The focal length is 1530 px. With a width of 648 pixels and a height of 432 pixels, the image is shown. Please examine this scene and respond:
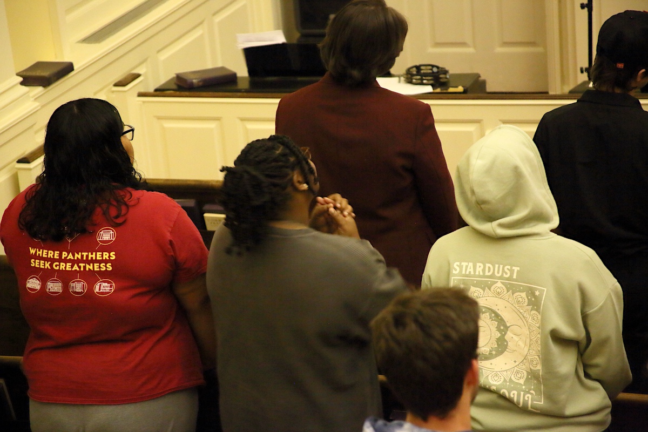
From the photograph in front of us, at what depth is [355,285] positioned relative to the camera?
9.27 feet

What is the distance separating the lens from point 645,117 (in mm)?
4004

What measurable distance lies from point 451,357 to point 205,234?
3.38m

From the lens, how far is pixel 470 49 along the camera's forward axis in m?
13.4

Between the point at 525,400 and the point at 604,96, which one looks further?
the point at 604,96

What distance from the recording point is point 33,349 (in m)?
3.56

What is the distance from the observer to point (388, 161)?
4035mm

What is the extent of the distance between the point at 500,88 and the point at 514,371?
405 inches

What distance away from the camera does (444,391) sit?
2244 millimetres

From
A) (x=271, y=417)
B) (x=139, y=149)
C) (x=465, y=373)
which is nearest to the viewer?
(x=465, y=373)

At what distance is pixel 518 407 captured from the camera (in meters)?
3.25

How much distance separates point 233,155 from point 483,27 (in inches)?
184

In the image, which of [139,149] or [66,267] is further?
[139,149]

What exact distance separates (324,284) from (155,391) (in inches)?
31.7

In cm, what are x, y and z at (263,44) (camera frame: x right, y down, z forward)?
(-37, -105, 943)

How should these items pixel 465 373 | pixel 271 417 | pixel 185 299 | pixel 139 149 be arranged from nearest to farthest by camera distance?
pixel 465 373
pixel 271 417
pixel 185 299
pixel 139 149

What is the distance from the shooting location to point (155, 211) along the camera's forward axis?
3365mm

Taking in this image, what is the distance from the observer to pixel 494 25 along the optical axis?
42.8 feet

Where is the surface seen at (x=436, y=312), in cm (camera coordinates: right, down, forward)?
(17, 14, 230)

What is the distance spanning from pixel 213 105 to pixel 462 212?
220 inches

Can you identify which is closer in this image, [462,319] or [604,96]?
[462,319]

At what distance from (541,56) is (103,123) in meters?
9.88

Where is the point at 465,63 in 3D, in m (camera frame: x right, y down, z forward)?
(1.24, -1.34, 13.47)
